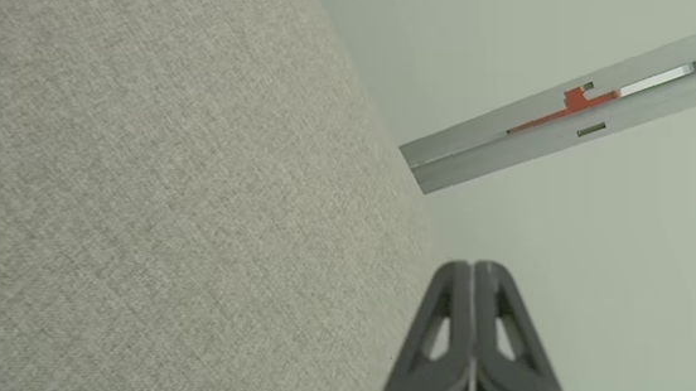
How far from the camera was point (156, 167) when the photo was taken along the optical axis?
229 millimetres

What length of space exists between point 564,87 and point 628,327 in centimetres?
36.8

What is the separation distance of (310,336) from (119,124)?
4.46 inches

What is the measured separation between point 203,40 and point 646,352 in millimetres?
794

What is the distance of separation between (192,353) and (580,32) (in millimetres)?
598

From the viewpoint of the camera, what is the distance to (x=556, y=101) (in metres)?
0.71

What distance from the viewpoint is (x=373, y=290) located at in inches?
13.04

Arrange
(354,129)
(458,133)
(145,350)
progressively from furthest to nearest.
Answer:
(458,133), (354,129), (145,350)

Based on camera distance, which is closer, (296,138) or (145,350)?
(145,350)

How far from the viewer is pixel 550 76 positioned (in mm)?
698

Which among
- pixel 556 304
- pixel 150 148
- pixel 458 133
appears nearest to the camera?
pixel 150 148

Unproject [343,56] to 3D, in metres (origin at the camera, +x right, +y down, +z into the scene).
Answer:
(-0.001, -0.091, 0.417)

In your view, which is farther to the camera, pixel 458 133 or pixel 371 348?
pixel 458 133

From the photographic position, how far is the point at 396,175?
1.402 feet

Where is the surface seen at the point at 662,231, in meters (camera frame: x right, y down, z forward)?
(0.405, 0.044, 0.741)

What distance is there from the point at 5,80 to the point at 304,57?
18.8 centimetres

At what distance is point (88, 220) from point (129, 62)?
0.07 meters

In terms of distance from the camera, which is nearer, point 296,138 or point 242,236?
point 242,236

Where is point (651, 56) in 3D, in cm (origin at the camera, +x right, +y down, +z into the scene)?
(33.8, -15.9, 65.7)

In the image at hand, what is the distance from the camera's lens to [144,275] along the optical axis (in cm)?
20.9

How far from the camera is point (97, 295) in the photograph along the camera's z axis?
19.2cm

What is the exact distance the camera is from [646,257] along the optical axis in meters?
0.76

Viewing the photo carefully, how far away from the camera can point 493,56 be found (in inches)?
27.75
